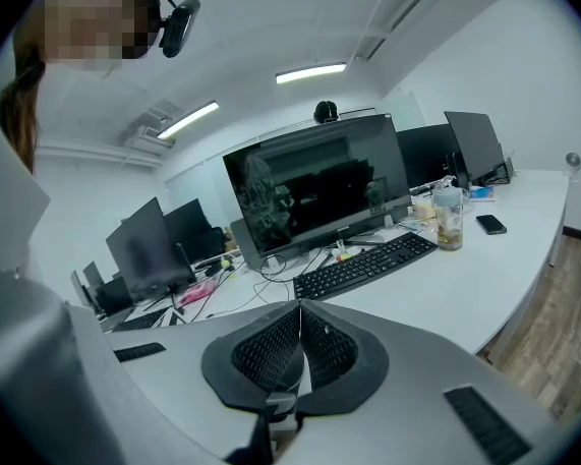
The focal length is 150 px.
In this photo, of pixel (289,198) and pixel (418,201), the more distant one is pixel (418,201).
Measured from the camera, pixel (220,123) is 261 centimeters away.
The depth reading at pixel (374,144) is 44 centimeters.
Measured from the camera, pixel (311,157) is 45 centimeters away.
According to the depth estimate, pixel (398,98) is 192 centimeters from the camera.
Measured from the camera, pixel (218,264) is 83 centimeters away.
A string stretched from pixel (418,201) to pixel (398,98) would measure 307 centimeters.
